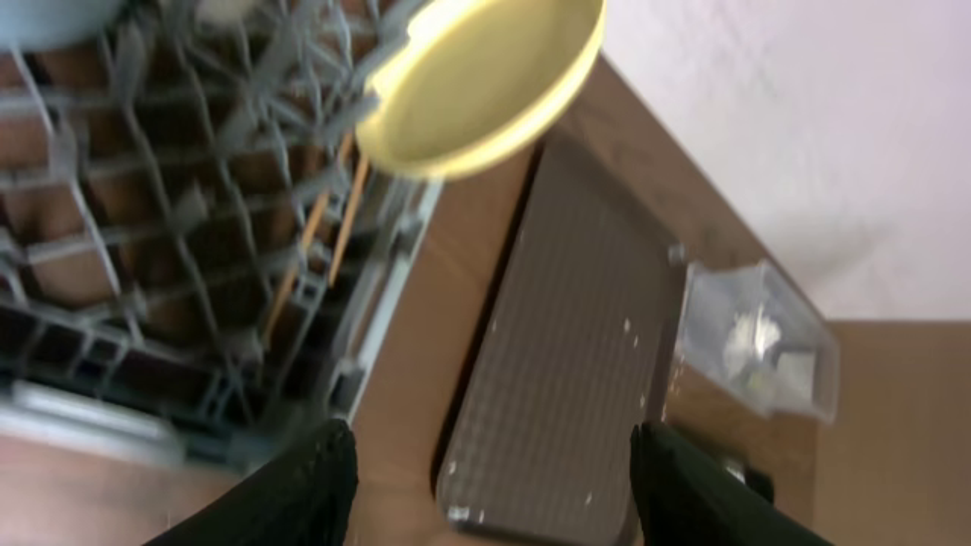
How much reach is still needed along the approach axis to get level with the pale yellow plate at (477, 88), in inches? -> approximately 10.7 in
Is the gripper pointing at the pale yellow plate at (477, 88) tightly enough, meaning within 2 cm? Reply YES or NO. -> NO
